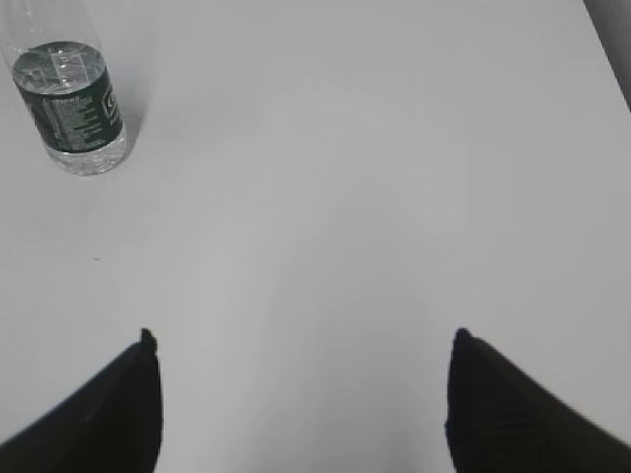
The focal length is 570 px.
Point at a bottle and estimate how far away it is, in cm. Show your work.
Location: (69, 102)
Edge pixels: (21, 98), (106, 65)
Size in pixels = √((106 - 21)² + (98 - 65)²) = 91 px
Physical size ≈ 6.1 cm
Distance = focal length · physical size / size in pixels = 570 · 6.1 / 91 = 38.2 cm
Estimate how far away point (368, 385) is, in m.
0.36
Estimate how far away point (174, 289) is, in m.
0.39
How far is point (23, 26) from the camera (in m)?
0.36
